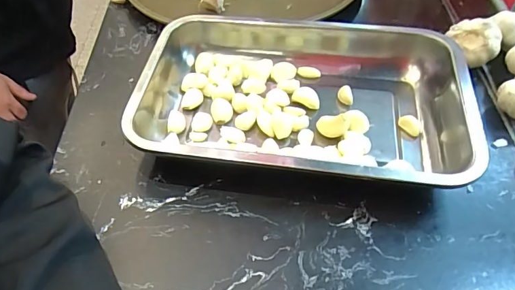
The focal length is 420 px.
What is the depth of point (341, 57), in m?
0.410
